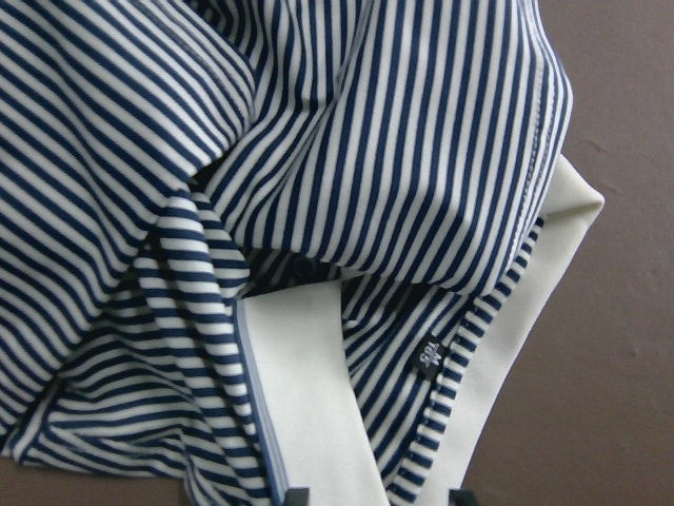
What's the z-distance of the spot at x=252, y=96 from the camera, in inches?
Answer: 7.1 inches.
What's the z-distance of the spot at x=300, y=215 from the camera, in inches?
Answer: 6.5 inches.
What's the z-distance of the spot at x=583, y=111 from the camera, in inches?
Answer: 8.5 inches.
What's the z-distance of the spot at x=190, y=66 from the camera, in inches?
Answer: 6.4 inches.
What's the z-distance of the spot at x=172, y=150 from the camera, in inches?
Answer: 6.0 inches.
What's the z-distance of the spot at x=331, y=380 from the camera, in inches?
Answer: 7.1 inches.
